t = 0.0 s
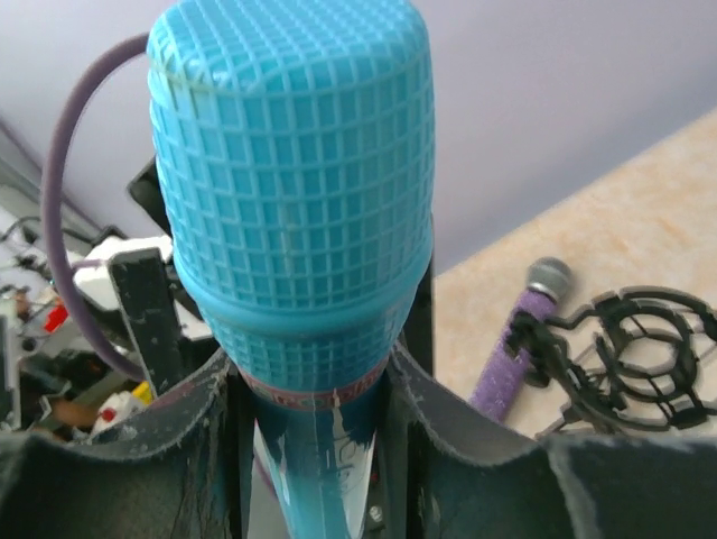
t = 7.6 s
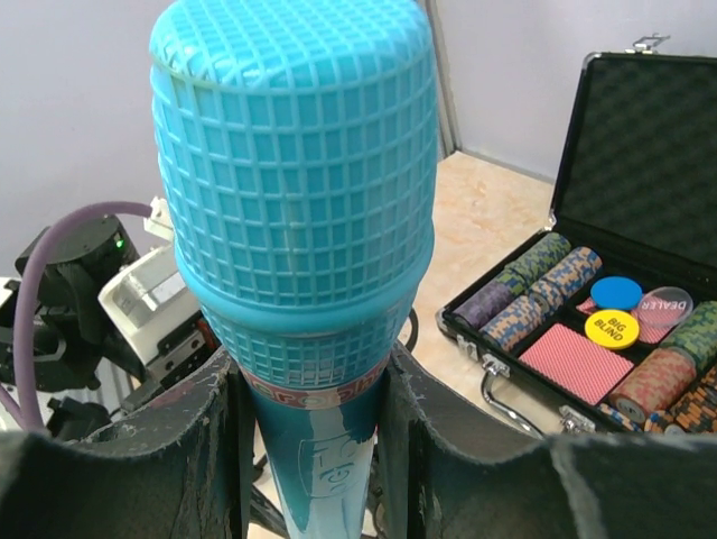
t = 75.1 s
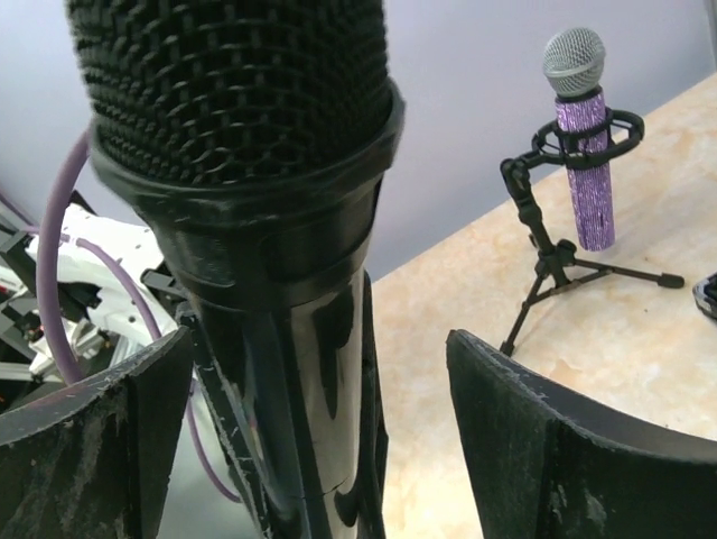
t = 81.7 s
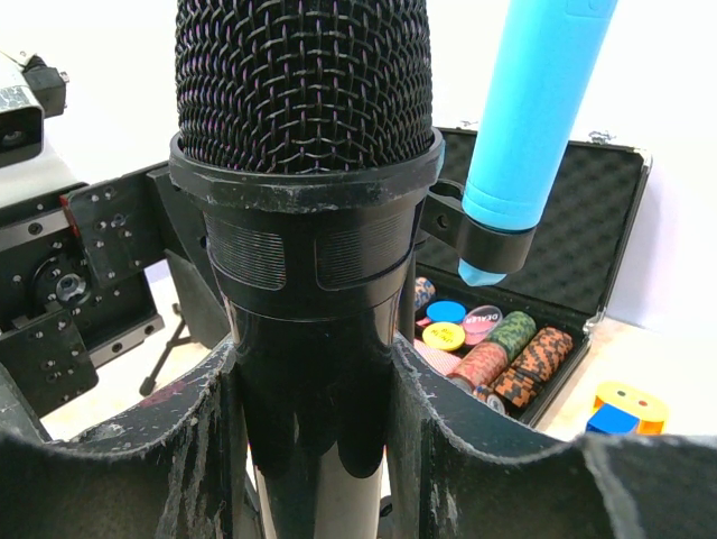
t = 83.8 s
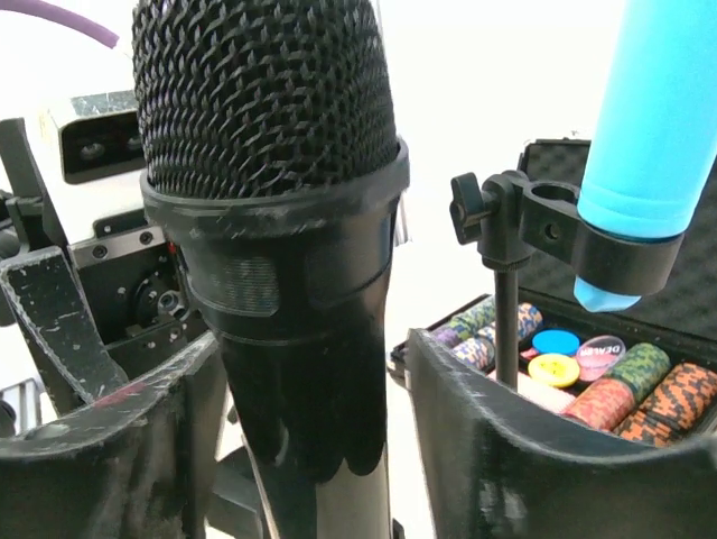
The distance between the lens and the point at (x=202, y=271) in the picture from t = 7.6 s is 7.7 cm.
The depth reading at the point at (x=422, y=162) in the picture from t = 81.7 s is 8.9 cm.
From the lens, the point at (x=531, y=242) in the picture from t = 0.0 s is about 70.5 cm away.
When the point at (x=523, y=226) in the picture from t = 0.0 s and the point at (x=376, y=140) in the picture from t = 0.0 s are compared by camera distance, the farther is the point at (x=523, y=226) in the picture from t = 0.0 s.
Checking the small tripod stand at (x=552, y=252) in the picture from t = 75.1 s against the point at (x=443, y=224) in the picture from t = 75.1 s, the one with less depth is the small tripod stand at (x=552, y=252) in the picture from t = 75.1 s.
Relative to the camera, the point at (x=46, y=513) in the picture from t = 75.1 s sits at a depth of 6.8 cm.
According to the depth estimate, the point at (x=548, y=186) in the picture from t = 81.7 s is 18.8 cm from the camera.
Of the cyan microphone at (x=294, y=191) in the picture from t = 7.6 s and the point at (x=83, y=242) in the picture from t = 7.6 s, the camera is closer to the cyan microphone at (x=294, y=191) in the picture from t = 7.6 s.
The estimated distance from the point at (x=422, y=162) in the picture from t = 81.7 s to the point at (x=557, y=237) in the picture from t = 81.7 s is 57.7 cm.
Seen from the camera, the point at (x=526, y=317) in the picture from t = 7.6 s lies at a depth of 54.3 cm.
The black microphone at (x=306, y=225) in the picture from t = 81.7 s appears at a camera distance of 8.4 cm.
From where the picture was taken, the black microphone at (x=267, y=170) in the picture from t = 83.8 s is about 7.7 cm away.
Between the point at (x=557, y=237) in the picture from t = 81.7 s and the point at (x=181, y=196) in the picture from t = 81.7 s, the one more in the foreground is the point at (x=181, y=196) in the picture from t = 81.7 s.
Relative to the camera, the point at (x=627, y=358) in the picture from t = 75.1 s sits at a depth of 49.0 cm.
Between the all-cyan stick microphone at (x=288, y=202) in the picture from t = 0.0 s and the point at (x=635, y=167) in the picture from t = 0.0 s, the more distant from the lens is the point at (x=635, y=167) in the picture from t = 0.0 s.
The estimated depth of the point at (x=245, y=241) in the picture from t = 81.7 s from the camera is 8.8 cm.
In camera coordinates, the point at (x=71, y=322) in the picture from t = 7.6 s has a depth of 32.2 cm.
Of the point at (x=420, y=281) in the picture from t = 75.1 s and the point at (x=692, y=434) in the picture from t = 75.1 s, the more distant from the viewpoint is the point at (x=420, y=281) in the picture from t = 75.1 s.
